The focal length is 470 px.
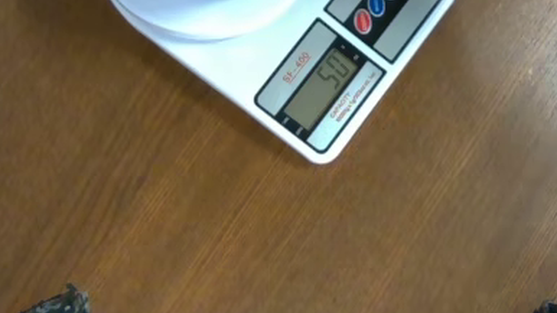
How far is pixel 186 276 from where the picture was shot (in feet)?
0.989

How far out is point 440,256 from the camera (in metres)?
0.292

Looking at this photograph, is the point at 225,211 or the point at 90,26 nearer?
the point at 225,211

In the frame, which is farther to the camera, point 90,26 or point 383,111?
point 90,26

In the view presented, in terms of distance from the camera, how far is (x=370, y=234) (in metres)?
0.297

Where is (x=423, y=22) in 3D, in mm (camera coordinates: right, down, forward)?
(94, -87, 296)

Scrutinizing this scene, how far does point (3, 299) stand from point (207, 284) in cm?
12.9

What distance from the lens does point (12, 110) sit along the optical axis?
1.060 ft

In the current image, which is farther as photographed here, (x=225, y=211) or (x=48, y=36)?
(x=48, y=36)

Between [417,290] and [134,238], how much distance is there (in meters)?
0.183

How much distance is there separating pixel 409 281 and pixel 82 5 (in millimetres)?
285

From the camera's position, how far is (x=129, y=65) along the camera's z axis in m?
0.321

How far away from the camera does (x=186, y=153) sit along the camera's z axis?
311mm

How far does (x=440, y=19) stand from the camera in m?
0.311

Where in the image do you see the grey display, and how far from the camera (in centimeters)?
(322,87), 29.2 centimeters

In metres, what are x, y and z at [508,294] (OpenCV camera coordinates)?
(0.147, 0.089, 0.287)

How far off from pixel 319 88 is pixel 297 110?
19mm

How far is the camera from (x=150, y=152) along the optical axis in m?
0.313
